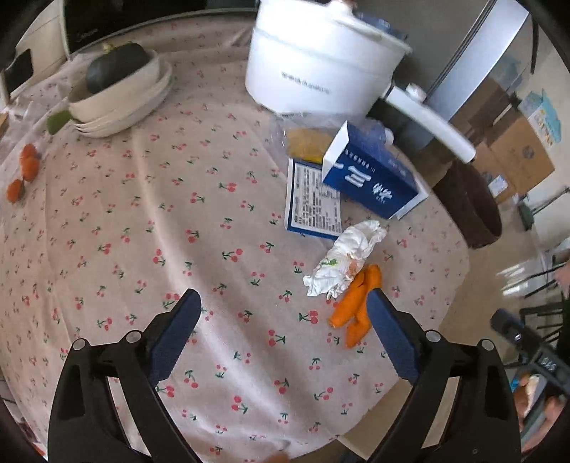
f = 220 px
Tell me how far into the scene the crumpled white paper wrapper at pixel (344, 258) sits, measured from the camera.
=> About 184 mm
Next: the cherry-print tablecloth at pixel (149, 227) or pixel (293, 410), which is closer to the camera?
=> Pixel (293, 410)
Does pixel (331, 259) lie beyond 90 mm of the camera? (yes/no)
=> Yes
how far the crumpled white paper wrapper at pixel (344, 258) from the cherry-print tablecloth at pixel (149, 227)
=> About 188 mm
Guess how far pixel (257, 281) is from the lens.
=> About 188 mm
Looking at this photo, would you say pixel (368, 153) is nearer to the camera than pixel (251, 141)? (yes/no)
=> Yes
